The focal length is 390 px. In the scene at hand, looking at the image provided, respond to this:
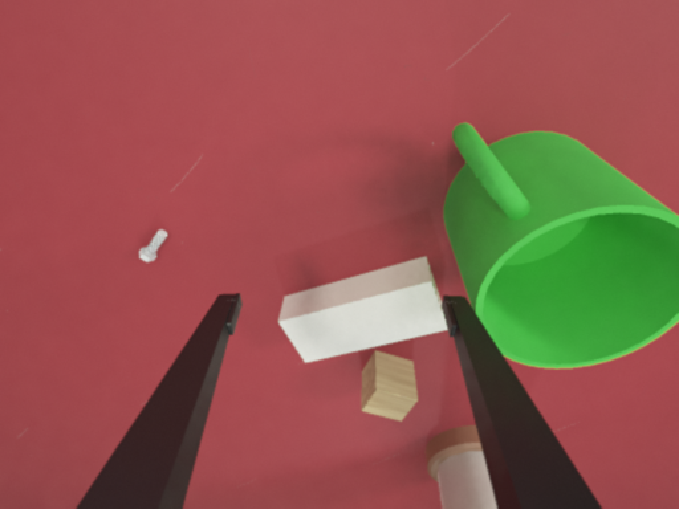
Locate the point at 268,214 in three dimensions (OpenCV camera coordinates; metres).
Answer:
(-0.046, -0.026, 0.252)

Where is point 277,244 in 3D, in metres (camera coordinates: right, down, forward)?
(-0.042, -0.007, 0.266)

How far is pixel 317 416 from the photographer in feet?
1.246

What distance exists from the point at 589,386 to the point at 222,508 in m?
0.462

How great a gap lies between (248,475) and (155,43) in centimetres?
44.6

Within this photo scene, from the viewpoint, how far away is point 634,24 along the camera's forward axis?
0.184 metres

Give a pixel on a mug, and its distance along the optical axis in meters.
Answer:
(569, 268), 0.237 meters

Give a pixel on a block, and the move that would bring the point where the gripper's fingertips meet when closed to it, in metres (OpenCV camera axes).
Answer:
(364, 310), offset (0.015, 0.019, 0.098)

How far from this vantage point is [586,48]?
0.624 feet

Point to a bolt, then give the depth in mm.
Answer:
(153,247), 263 mm

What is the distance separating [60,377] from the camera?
36.4 cm

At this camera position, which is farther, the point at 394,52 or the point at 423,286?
the point at 423,286

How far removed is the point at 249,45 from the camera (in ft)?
0.646

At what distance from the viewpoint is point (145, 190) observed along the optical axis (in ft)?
0.811

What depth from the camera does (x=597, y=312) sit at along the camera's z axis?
0.679 ft

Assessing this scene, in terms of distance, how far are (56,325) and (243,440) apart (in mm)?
211

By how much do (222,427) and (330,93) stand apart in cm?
34.5

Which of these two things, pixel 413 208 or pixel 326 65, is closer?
pixel 326 65

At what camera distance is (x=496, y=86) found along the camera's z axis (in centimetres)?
20.2

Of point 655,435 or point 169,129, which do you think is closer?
point 169,129
